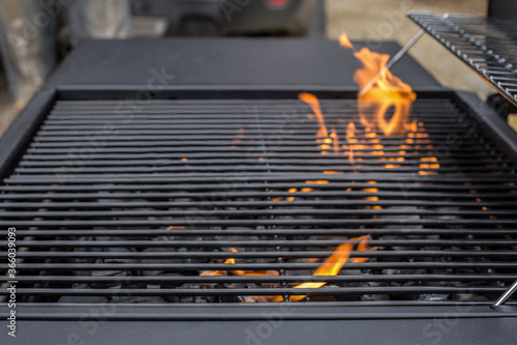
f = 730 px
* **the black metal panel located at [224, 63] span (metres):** 0.50
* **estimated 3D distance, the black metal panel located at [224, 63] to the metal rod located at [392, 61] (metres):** 0.22
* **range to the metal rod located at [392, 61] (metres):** 0.90
